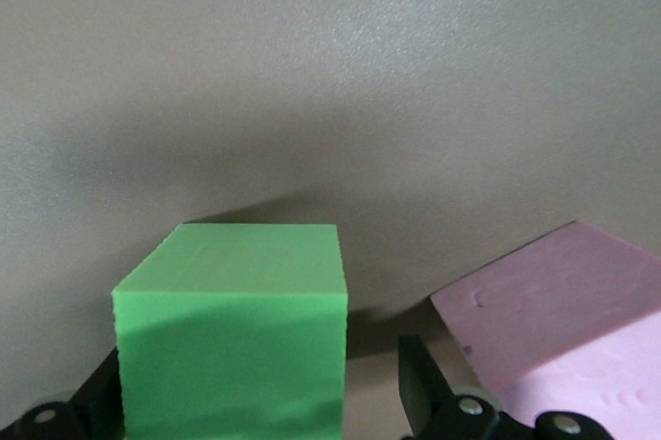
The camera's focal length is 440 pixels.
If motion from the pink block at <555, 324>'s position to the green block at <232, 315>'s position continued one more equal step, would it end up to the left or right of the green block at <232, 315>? Left.
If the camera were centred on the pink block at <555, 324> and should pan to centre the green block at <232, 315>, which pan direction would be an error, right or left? Right.
